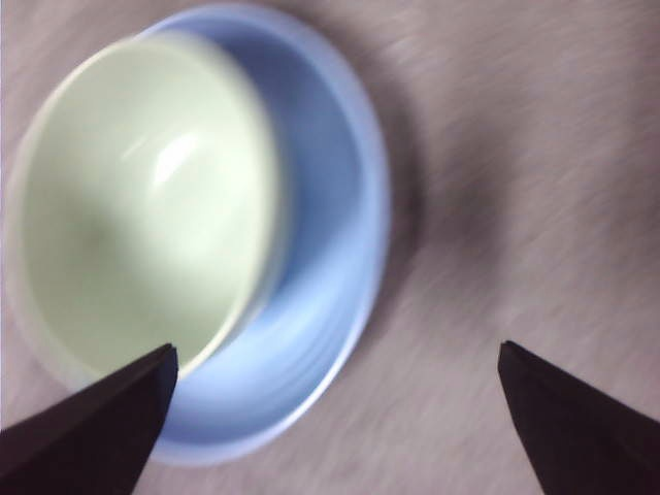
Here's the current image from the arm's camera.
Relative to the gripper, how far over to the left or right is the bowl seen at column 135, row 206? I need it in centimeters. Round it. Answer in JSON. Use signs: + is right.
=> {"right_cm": -11}
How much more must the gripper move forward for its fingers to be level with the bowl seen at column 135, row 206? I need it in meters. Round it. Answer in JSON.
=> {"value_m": 0.13}
